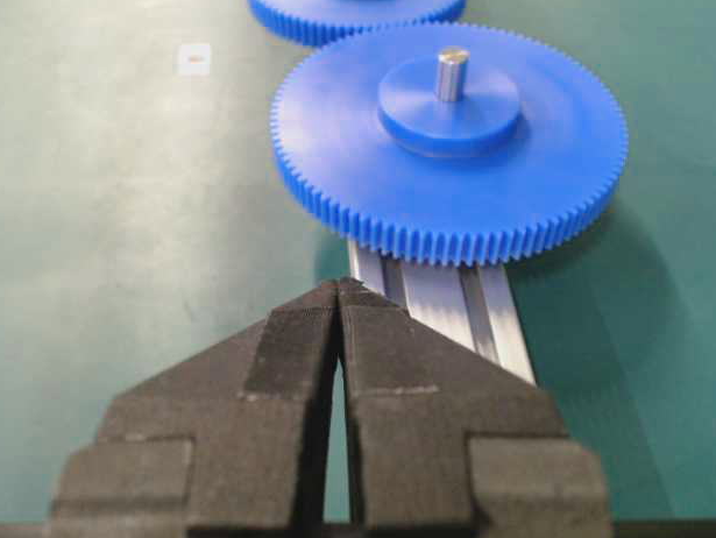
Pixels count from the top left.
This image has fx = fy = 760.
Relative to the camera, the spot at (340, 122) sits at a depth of 32.4 centimetres.
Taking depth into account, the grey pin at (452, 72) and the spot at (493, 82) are 2.9 centimetres apart.
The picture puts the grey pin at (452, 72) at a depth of 30.8 centimetres.
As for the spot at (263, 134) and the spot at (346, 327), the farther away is the spot at (263, 134).
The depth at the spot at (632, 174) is 38.2 centimetres.
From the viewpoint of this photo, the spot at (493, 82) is 32.9 centimetres away.
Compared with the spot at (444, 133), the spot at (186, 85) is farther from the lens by 13.4 centimetres.
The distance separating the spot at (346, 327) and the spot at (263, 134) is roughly 30.4 centimetres.
